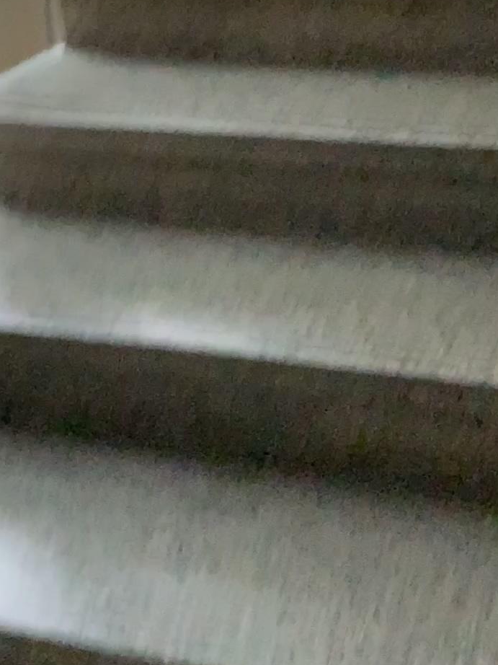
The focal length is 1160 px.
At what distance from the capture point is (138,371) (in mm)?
1411

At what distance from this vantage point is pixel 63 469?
54.9 inches

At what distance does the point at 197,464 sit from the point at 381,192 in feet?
1.43

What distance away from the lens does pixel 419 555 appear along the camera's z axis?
48.6 inches

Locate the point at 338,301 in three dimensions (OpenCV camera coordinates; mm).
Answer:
(108, -38, 1402)

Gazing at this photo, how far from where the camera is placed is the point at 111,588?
1.22 meters

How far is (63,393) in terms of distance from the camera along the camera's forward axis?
148cm

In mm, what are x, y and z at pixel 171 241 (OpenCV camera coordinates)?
(-107, -123, 1582)

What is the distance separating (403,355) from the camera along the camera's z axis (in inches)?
51.0

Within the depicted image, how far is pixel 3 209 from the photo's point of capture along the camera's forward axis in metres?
1.73

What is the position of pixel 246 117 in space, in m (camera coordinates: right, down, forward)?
(0.00, -0.30, 1.59)

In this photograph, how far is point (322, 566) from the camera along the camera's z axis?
48.4 inches

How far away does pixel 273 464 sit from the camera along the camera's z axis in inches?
54.7
